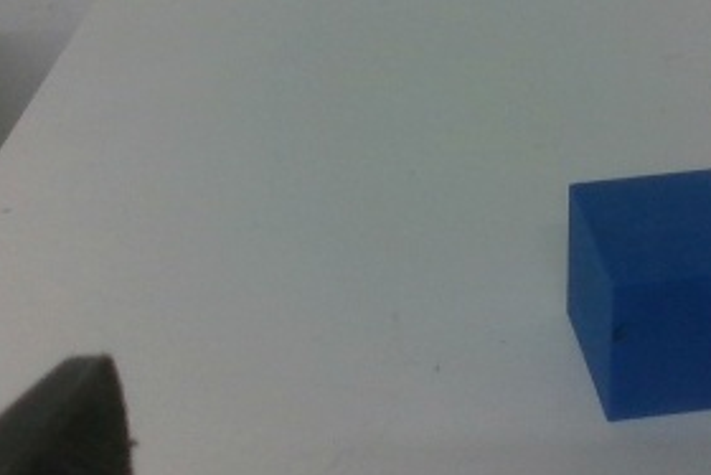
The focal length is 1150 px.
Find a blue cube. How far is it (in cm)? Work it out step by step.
Pixel: (681, 265)
Edge pixels: (667, 176), (692, 409)
Apparent span = sqrt((692 - 667)^2 + (409 - 176)^2) = 234 px
Physical span ≈ 6.8 cm
Distance from the camera = focal length * physical span / apparent span = 1150 * 6.8 / 234 = 33.4 cm
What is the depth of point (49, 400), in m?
0.10
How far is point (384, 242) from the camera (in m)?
0.42
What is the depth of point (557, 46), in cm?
54.6
